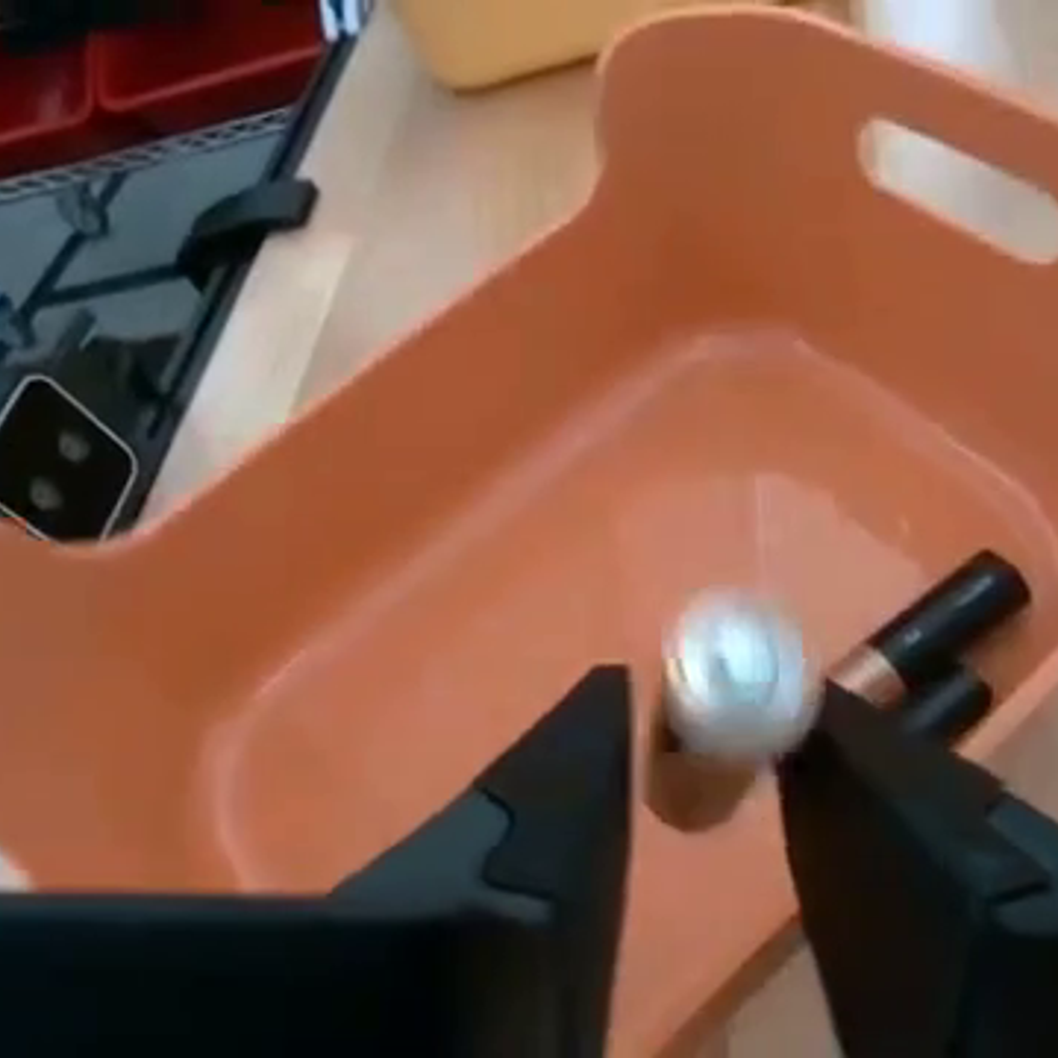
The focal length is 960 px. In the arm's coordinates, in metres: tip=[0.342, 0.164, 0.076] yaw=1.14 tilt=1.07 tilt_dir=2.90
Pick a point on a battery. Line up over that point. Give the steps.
Battery: pixel (733, 674)
Spot straight below the gripper: (833, 911)
Error right in the image ≈ 0.008 m (measured in the arm's xy plane; from this camera angle, the point appears left of the landing spot)
Error up in the image ≈ -0.012 m (measured in the arm's xy plane; from this camera angle, the point appears above the landing spot)
Image right, in the arm's axes = (cos(yaw), sin(yaw)) = (cos(1.14), sin(1.14)) = (0.418, 0.909)
Image up, in the arm's axes = (-sin(yaw), cos(yaw)) = (-0.909, 0.418)
Move = error right · image right + error up · image up = 0.008 · (0.418, 0.909) + (-0.012) · (-0.909, 0.418) = (0.014, 0.002) m
Goal = tip + move = (0.342, 0.164) + (0.014, 0.002) = (0.356, 0.166) m
Distance to move = √(0.014² + 0.002²) = 0.014 m
Lined up already (within 0.02 m)? 0.014 < 0.02, so yes
